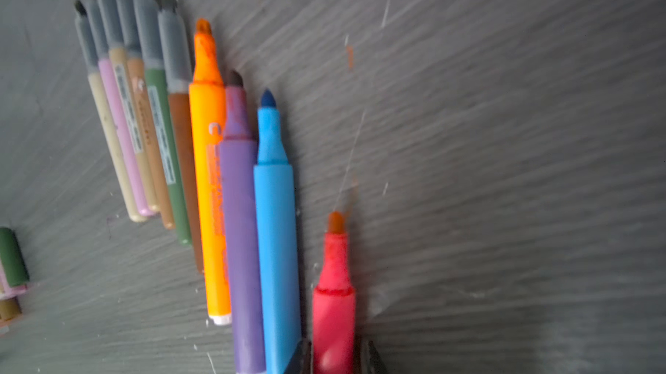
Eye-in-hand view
> To center the gripper on the pink pen at column 89, row 2, go left or right?
[A] right [B] left
B
> Estimate how much forward motion is left before the fingertips come level with the pink pen at column 89, row 2.
[A] 5.9 cm [B] 10.3 cm [C] 18.1 cm [D] 3.3 cm
B
> Find the gripper displacement, left-right and up-down in the camera view, that aligns it with the red pen at column 334, row 293.
[A] 0.0 cm to the left; 2.6 cm up [B] 0.0 cm to the left; 2.6 cm down
A
> how about the pink pen at column 89, row 2, up or down from the gripper's centerline in the gripper cam?
[A] up [B] down
A
